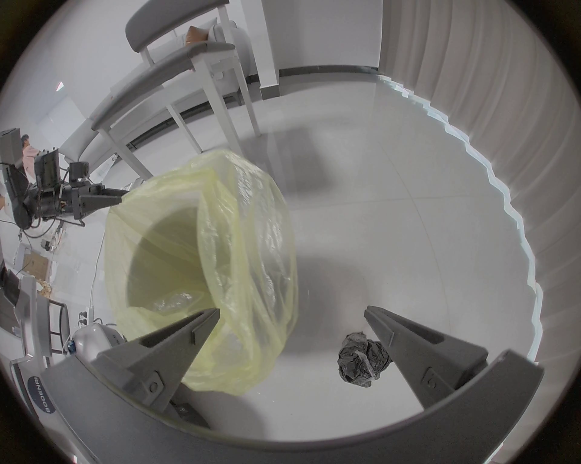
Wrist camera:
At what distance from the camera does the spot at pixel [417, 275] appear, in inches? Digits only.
13.1

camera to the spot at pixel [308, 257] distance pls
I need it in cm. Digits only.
40.1

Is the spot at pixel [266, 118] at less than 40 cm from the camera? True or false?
False.

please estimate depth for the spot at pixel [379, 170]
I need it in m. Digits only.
0.494

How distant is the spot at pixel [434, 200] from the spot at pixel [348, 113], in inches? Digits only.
25.3

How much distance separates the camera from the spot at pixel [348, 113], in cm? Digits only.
70.4

